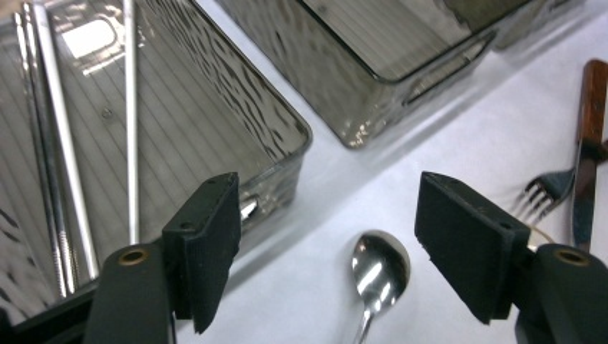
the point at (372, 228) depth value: 21 cm
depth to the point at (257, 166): 21 cm
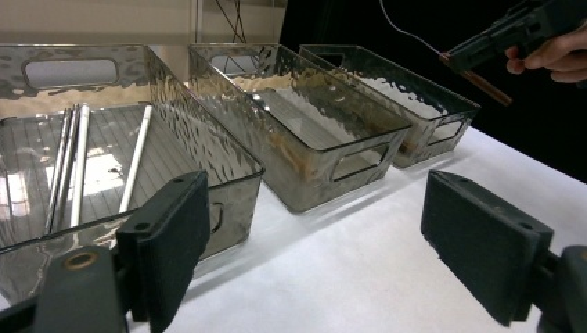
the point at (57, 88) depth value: 33 cm
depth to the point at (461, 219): 8 cm
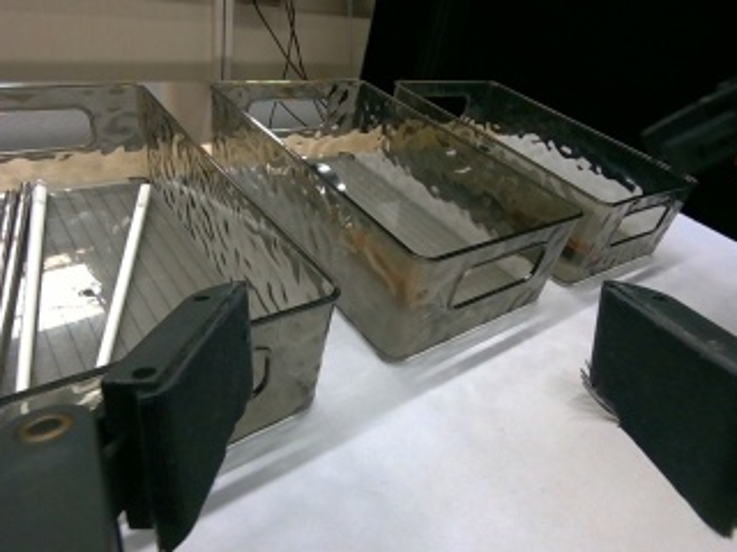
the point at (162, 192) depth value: 38 cm
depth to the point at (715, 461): 7 cm
